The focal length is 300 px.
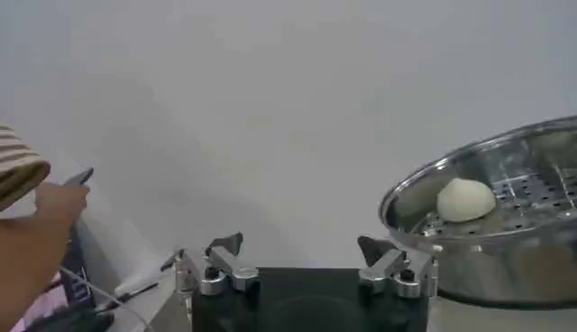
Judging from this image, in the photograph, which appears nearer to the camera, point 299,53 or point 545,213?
point 545,213

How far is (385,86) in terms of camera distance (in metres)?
0.635

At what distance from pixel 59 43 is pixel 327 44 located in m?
0.610

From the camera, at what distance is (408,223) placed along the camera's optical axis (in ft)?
1.493

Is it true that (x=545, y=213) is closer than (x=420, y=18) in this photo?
Yes

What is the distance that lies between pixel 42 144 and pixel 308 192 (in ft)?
2.161

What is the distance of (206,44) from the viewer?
653 mm

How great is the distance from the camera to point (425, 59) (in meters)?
0.616

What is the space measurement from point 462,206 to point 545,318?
0.616ft

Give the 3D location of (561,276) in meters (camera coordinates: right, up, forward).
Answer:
(0.212, -0.085, 0.229)

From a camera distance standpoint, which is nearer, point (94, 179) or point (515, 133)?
point (515, 133)

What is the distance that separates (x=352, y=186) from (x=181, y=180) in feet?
1.329

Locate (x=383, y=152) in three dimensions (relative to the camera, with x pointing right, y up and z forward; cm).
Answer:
(21.7, 3.2, 66.3)

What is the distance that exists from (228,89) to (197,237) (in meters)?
0.370

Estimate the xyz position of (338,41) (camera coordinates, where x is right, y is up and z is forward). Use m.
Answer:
(0.110, 0.263, 0.627)

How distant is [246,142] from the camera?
0.687 m

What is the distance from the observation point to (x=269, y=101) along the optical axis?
0.665m

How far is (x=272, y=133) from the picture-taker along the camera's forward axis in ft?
2.224

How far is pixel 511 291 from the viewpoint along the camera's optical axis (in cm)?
25.1

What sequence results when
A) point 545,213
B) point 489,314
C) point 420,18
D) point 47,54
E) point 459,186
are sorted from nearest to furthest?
point 489,314 < point 545,213 < point 459,186 < point 420,18 < point 47,54

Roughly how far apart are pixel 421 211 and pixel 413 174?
60 millimetres

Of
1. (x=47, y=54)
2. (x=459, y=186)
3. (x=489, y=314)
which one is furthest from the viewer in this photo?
(x=47, y=54)

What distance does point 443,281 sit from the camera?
0.965 feet
